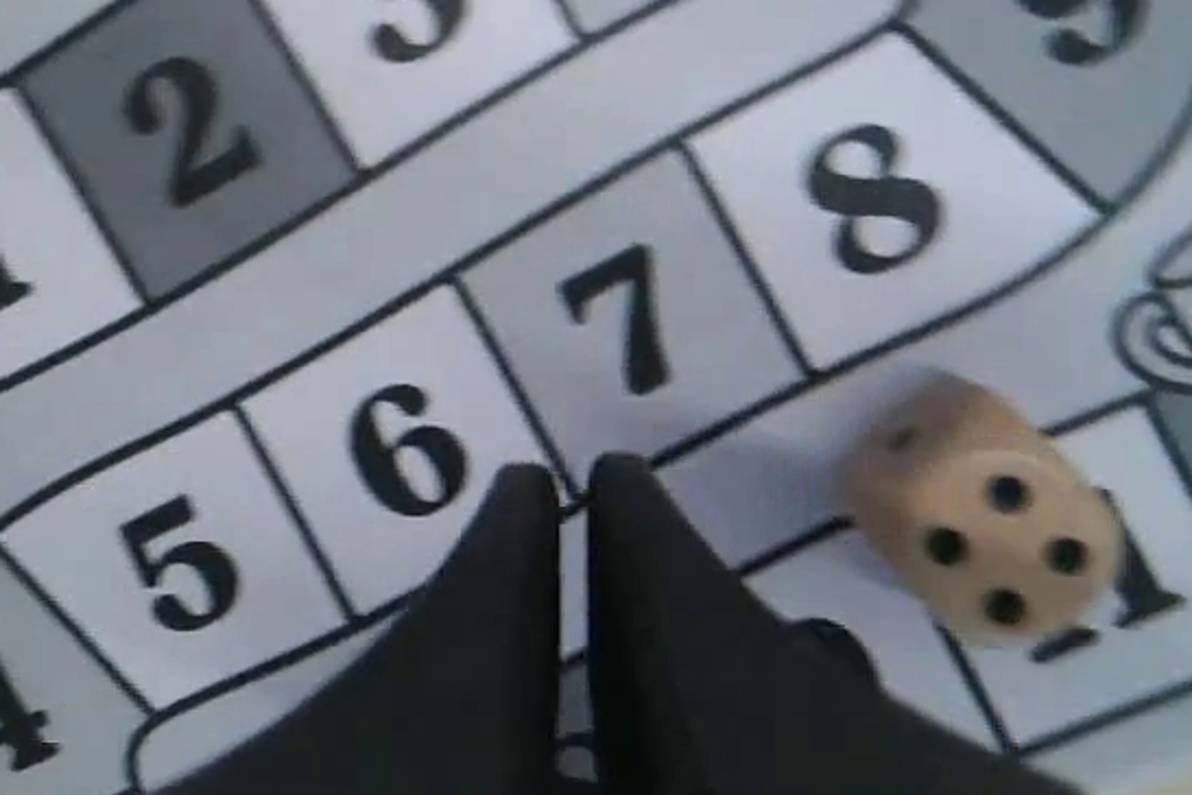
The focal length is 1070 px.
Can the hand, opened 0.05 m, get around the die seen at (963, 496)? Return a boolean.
true
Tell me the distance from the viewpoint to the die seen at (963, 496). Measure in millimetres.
152 mm
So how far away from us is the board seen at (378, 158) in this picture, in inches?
7.4 in
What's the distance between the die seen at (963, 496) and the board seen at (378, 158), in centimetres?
10.7 cm
